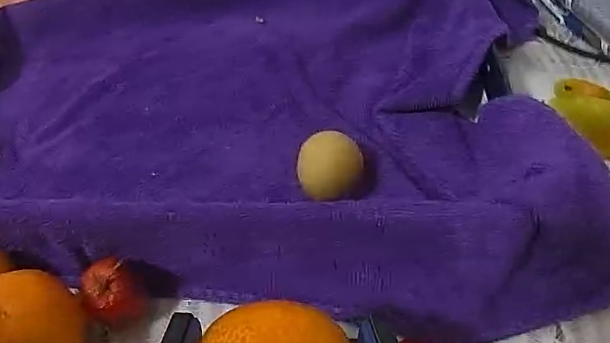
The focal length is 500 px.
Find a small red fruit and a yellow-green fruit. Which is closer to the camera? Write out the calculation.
Small red fruit: at (113, 299), depth ~ 15.1 cm
Yellow-green fruit: at (330, 164), depth ~ 17.3 cm
Comparison: 15.1 < 17.3
Answer: small red fruit
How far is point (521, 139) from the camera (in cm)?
14.4
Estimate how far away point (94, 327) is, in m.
0.164
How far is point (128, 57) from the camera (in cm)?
28.4
